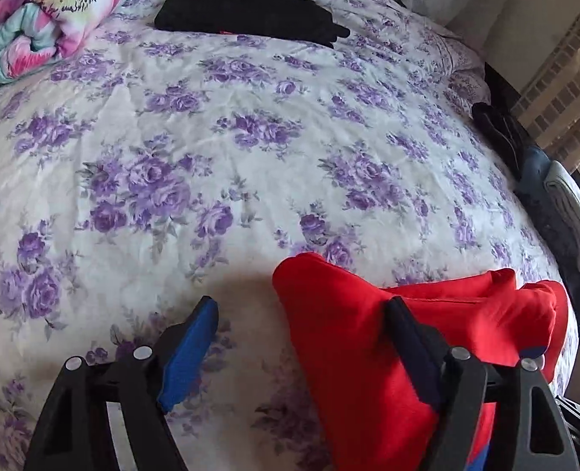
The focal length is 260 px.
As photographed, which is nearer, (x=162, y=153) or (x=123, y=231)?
(x=123, y=231)

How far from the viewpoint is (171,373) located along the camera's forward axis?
0.066 m

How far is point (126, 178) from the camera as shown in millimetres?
124

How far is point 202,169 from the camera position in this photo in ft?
0.480

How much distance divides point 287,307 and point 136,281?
7.0 cm

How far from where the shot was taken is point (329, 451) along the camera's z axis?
3.53 inches

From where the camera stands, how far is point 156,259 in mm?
112

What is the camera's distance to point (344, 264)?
0.148 metres

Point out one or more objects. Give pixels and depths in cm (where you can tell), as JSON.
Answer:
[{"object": "bed", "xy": [226, 132], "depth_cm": 16.8}, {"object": "folded black garment", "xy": [252, 13], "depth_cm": 27.4}, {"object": "striped curtain", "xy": [576, 81]}, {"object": "rolled floral quilt", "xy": [34, 17]}]

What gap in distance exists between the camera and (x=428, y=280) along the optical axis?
0.538ft

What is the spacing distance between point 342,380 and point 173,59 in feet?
0.934

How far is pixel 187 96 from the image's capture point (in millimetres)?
174

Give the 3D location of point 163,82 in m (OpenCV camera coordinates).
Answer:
(-0.107, -0.127, 0.174)

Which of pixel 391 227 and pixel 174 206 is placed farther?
pixel 391 227

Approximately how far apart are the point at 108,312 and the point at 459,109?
686mm

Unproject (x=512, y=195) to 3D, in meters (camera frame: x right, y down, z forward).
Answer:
(0.395, -0.070, 0.339)

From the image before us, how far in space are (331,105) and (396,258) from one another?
0.160 m
